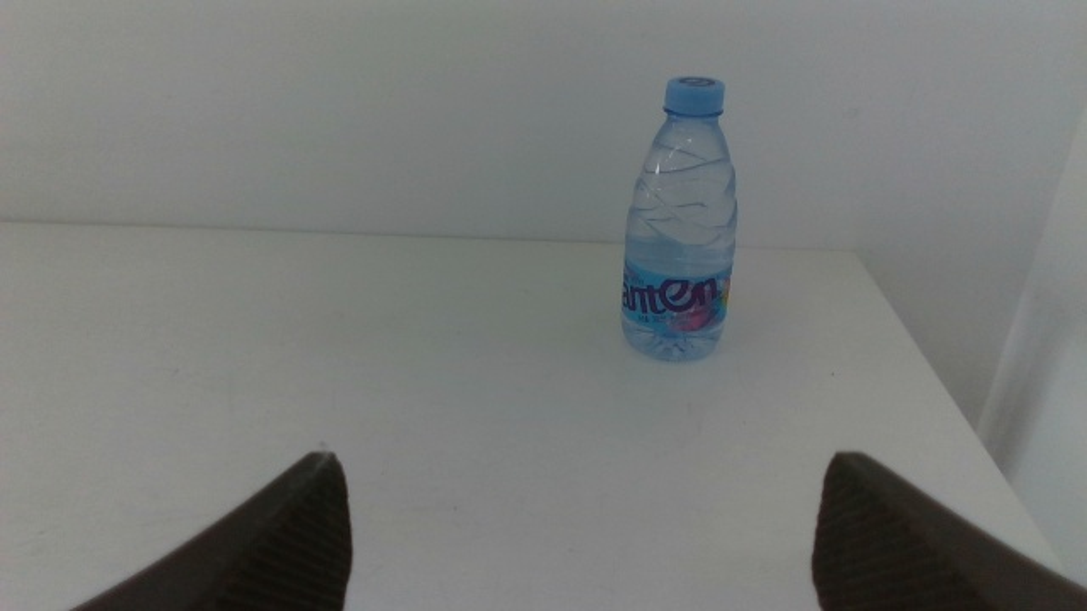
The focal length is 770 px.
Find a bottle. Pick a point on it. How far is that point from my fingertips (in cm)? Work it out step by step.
Where the fingertips would meet: at (586, 508), depth ~ 11.9 cm
Bottle: at (681, 218), depth ~ 43.1 cm
Ahead = object depth - fingertip depth = 43.1 - 11.9 = 31.2 cm
Right of the fingertips ~ 7.1 cm
Down from the fingertips ~ -8.0 cm
Straight-line distance = sqrt(ahead**2 + right**2 + down**2) = sqrt(31.2**2 + 7.1**2 + (-8.0)**2) = 33.0 cm
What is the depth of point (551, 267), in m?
0.598
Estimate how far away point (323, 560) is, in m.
0.105
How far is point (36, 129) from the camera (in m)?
0.640
